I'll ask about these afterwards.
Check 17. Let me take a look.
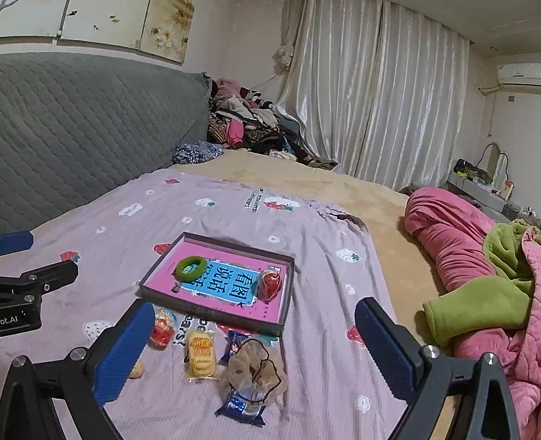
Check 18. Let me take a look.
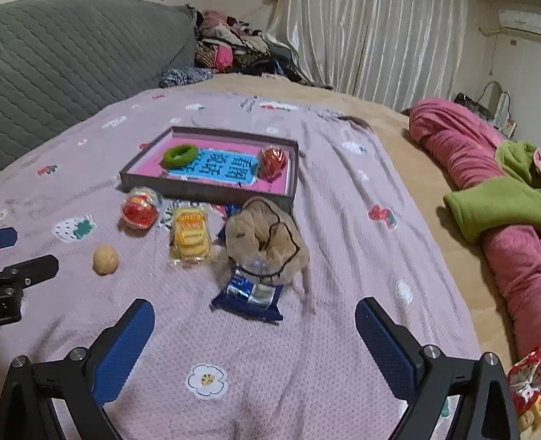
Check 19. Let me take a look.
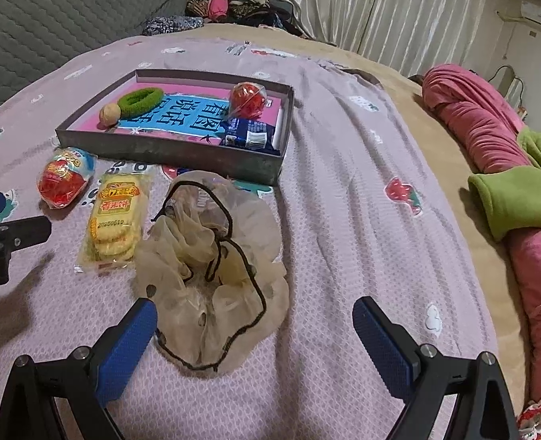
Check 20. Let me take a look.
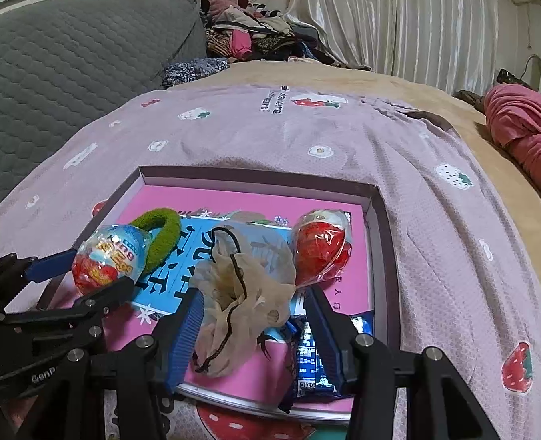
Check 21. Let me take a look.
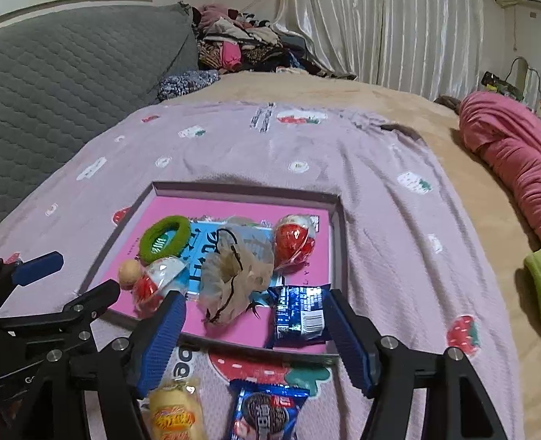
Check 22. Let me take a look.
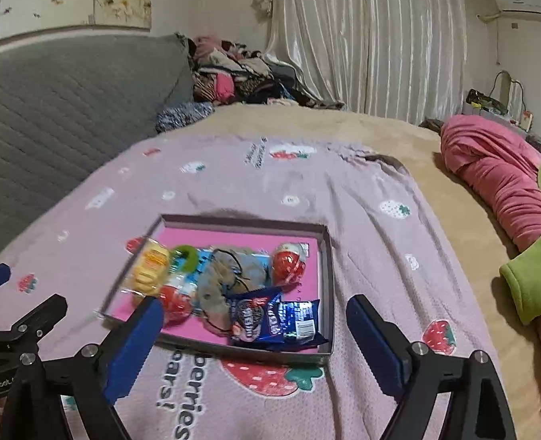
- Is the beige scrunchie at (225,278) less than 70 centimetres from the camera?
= yes
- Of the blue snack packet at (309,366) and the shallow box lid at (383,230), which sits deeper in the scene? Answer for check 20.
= shallow box lid
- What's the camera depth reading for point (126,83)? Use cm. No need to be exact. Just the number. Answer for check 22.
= 86
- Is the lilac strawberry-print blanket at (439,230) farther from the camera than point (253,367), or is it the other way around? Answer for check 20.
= lilac strawberry-print blanket at (439,230)
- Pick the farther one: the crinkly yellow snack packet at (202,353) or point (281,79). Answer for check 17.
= point (281,79)
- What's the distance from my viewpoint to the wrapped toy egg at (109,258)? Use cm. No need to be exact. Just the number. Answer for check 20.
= 15
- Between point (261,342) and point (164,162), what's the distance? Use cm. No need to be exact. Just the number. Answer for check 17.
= 122
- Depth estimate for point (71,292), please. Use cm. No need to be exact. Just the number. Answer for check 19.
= 13
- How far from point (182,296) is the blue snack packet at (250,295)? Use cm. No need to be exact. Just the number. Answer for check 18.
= 7
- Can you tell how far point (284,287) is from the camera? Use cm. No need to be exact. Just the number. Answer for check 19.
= 13
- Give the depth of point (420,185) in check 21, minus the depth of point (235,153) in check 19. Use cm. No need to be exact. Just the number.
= 18
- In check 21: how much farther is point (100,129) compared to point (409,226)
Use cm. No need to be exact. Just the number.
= 37
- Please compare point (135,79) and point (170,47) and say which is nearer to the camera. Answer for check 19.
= point (135,79)
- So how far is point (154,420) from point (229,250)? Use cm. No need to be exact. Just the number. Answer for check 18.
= 18
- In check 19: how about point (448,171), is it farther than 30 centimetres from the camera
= yes
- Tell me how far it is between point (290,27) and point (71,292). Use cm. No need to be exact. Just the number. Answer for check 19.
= 231
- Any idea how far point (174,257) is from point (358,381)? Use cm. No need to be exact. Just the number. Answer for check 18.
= 24
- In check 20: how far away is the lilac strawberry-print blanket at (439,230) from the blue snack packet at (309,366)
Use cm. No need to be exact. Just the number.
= 21
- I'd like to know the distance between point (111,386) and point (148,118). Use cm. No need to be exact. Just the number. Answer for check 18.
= 75
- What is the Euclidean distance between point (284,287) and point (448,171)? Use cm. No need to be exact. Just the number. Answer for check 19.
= 47
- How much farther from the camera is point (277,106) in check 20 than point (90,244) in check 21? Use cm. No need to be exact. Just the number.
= 19
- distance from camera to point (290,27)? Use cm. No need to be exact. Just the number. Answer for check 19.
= 163
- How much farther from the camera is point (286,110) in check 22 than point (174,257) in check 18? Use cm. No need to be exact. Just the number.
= 106
